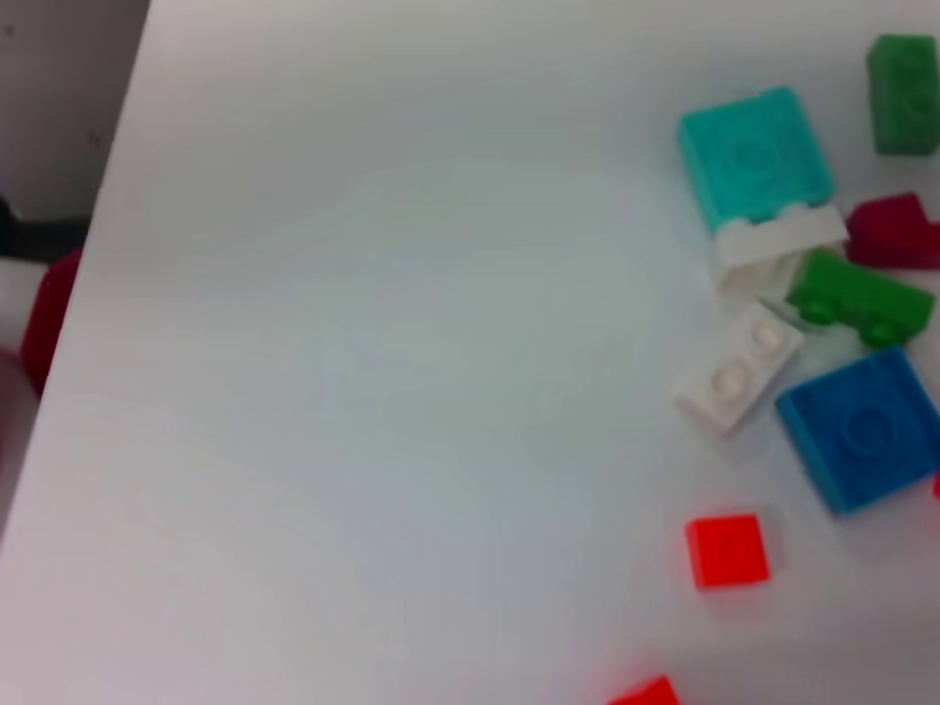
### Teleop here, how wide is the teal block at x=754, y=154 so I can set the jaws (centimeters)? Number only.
3.3

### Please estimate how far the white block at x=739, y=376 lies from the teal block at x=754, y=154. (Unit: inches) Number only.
2.4

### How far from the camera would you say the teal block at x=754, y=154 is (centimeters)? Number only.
23.9

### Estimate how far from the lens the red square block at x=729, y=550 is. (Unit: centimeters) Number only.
21.2

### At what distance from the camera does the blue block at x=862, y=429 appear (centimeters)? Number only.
21.8

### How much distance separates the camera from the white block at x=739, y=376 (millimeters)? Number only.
222

